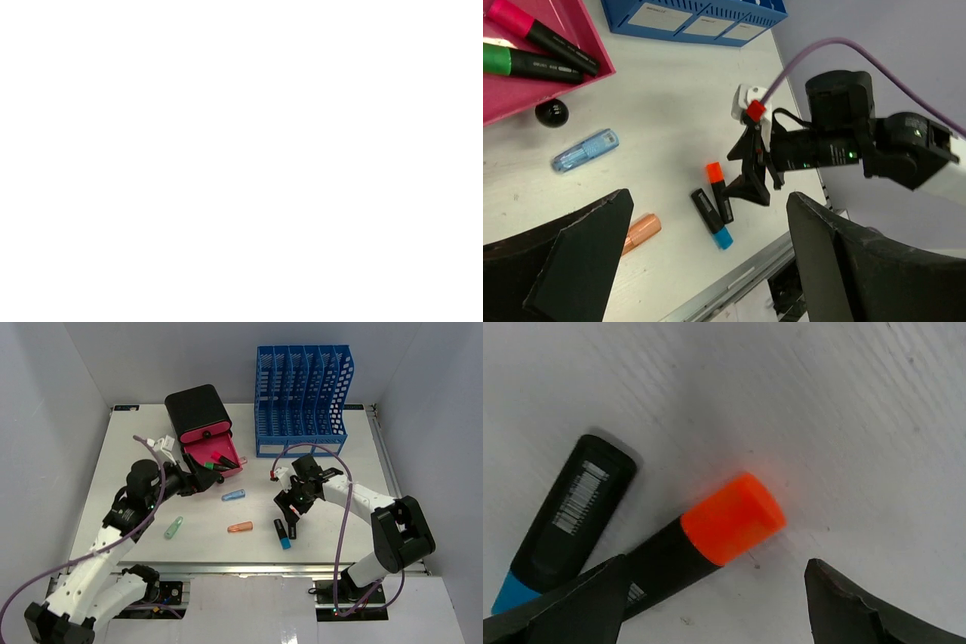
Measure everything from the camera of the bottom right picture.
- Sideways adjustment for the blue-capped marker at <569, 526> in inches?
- 2.3 inches to the left
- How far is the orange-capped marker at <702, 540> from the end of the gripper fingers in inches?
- About 0.5 inches
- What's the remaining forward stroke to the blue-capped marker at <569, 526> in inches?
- About 0.7 inches
